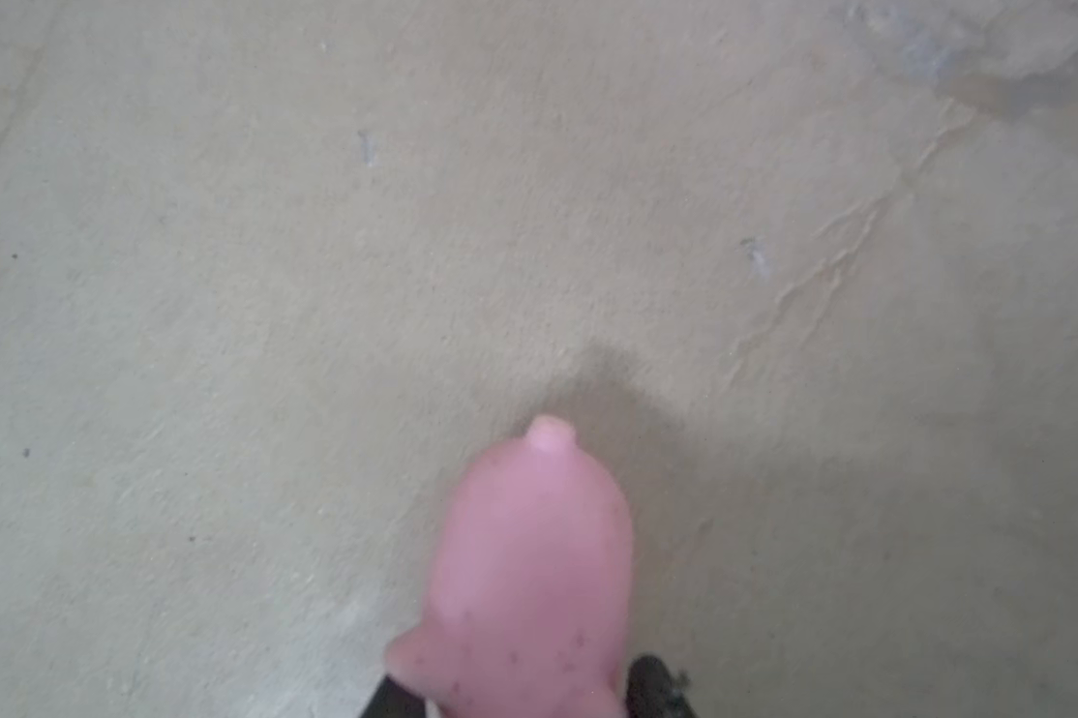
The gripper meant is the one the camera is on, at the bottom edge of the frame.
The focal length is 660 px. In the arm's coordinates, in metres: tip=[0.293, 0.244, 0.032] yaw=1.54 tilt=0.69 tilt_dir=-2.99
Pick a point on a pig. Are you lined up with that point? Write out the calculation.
Pig: pixel (514, 648)
Spot straight below the gripper: (519, 704)
Gap right in the picture ≈ 0.000 m
Gap up in the picture ≈ 0.009 m
Picture right, in the arm's axes = (cos(yaw), sin(yaw)) = (cos(1.54), sin(1.54)) = (0.031, 1.000)
Picture up, in the arm's axes = (-sin(yaw), cos(yaw)) = (-1.000, 0.031)
Move = gap right * picture right + gap up * picture up = 0.000 * (0.031, 1.000) + 0.009 * (-1.000, 0.031) = (-0.009, 0.000) m
Target = tip + move = (0.293, 0.244) + (-0.009, 0.000) = (0.284, 0.244) m
Length of the move = sqrt((-0.009)^2 + 0.000^2) = 0.009 m
Lined up (within 0.02 m)? 0.009 < 0.02, so yes
